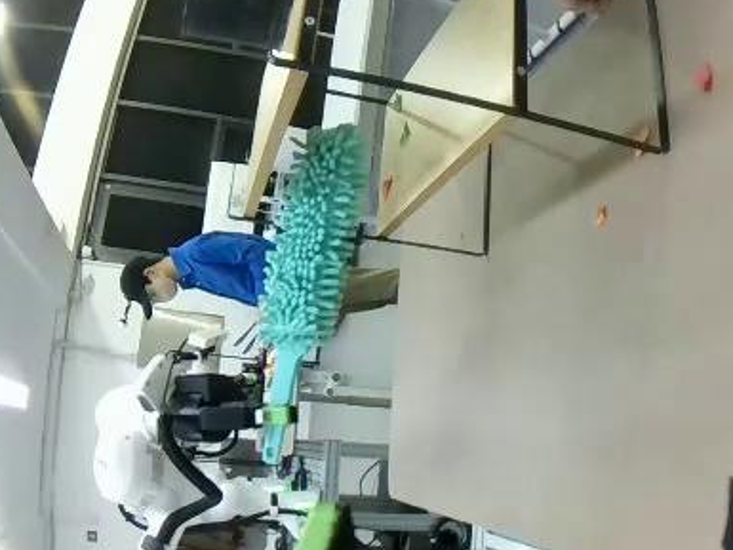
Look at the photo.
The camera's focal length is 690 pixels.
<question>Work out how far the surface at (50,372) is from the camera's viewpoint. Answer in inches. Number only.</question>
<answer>200</answer>
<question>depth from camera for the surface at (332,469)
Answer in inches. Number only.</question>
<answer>97</answer>
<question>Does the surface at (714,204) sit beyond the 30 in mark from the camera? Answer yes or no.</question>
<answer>No.</answer>
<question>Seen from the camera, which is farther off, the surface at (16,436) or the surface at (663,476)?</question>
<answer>surface at (16,436)</answer>
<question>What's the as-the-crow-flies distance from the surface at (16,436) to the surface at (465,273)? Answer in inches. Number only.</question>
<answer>165</answer>
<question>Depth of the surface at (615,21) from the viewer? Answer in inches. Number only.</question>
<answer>26</answer>
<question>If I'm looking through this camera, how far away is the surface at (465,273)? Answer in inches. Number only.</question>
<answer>39</answer>
